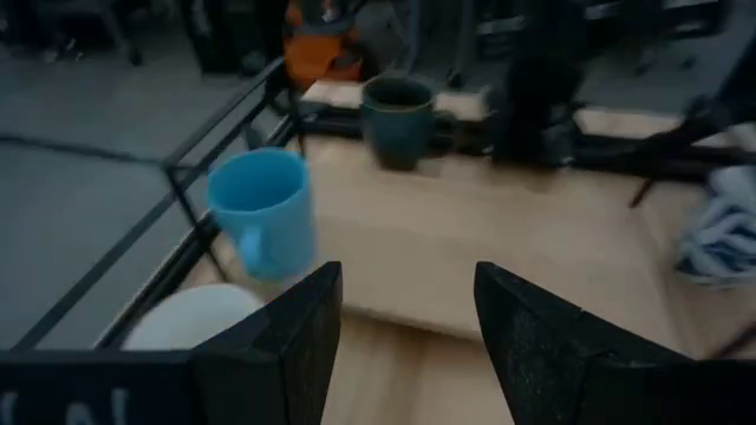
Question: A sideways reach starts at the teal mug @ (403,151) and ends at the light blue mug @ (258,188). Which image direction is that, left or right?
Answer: Left

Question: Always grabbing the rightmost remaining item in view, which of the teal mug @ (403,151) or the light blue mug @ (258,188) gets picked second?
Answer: The light blue mug

